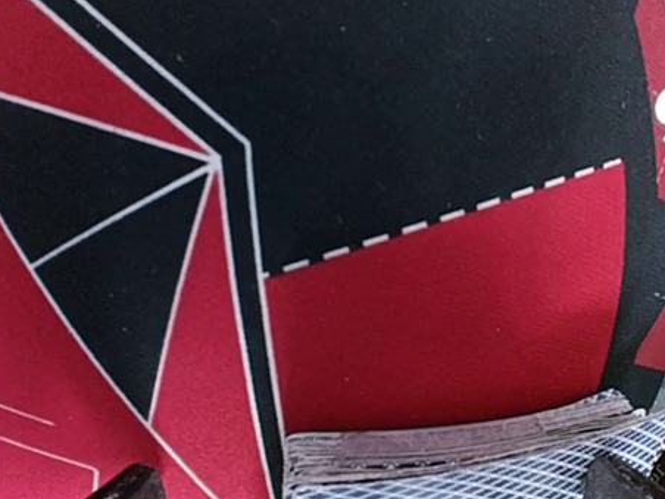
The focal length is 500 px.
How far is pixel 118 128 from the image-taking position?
0.257 feet

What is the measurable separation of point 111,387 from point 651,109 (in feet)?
0.422

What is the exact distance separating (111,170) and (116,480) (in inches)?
2.34

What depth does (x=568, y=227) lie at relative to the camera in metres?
0.096

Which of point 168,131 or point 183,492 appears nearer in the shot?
point 168,131

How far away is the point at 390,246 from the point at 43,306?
69 millimetres

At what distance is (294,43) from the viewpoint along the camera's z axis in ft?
0.254

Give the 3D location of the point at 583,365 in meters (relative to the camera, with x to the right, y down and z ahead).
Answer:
(0.061, 0.029, 0.110)

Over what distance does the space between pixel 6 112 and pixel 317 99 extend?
56 millimetres

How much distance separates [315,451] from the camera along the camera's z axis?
0.102 metres

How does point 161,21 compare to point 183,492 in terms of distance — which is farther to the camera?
point 183,492

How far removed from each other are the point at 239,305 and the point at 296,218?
20 mm

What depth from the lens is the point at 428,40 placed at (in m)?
0.080

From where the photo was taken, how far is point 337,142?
0.276 feet

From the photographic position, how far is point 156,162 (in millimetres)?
81

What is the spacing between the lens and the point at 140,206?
0.083 meters

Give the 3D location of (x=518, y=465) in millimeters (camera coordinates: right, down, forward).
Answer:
(41, 49, 99)

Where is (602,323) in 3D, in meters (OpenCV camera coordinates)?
(0.064, 0.018, 0.106)

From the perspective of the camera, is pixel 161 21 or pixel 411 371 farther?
pixel 411 371

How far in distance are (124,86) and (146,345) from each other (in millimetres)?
48

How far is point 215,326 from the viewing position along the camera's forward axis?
0.093 metres
